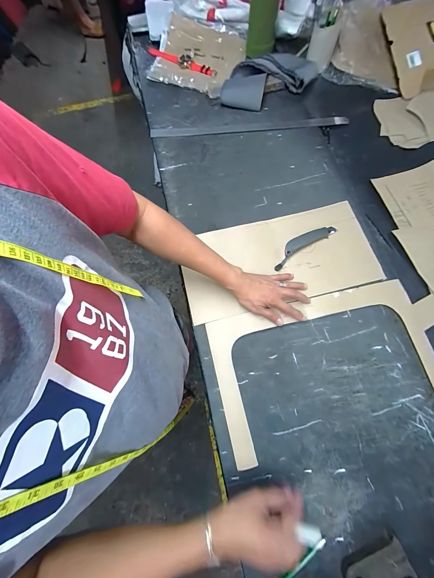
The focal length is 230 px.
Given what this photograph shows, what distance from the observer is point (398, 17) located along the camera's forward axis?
28.80 inches

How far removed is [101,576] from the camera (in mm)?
281

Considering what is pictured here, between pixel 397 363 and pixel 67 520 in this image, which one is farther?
pixel 397 363

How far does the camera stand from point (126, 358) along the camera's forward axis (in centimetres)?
26.2

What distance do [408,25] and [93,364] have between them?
1.268 m

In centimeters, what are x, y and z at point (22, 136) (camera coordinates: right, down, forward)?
(-16.7, -13.1, 19.5)

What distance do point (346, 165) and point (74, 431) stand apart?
2.828 ft

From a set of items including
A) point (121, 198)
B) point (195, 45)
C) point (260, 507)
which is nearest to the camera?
point (121, 198)

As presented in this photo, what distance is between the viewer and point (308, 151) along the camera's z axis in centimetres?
67.7

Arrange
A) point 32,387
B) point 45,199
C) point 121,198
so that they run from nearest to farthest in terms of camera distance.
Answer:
point 32,387 < point 45,199 < point 121,198

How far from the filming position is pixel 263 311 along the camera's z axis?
1.642 feet

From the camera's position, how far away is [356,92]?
0.778 m

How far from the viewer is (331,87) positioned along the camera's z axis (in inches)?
31.16

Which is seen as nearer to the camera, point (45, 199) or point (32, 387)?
point (32, 387)

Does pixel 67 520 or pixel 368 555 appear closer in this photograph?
pixel 67 520

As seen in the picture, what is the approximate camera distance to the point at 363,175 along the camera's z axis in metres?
0.664

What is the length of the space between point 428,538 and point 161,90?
4.332 ft

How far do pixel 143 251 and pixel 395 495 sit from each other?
150.9 cm

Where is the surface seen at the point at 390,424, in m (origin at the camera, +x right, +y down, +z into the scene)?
(0.352, 0.275, 0.463)

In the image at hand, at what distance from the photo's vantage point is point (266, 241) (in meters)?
0.587

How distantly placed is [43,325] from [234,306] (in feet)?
1.324

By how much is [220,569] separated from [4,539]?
4.679ft

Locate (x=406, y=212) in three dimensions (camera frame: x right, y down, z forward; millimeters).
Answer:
(525, -211, 631)
